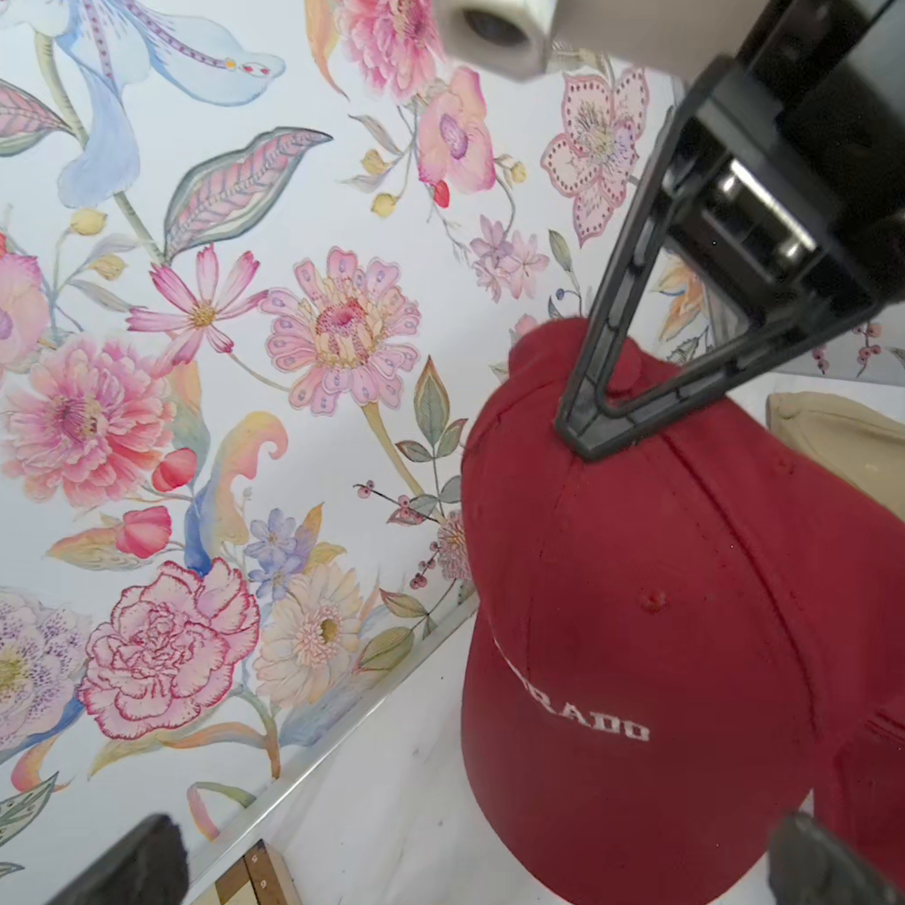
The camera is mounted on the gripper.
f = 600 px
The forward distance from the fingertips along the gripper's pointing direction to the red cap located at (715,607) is 72 millimeters.
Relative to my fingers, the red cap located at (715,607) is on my right.
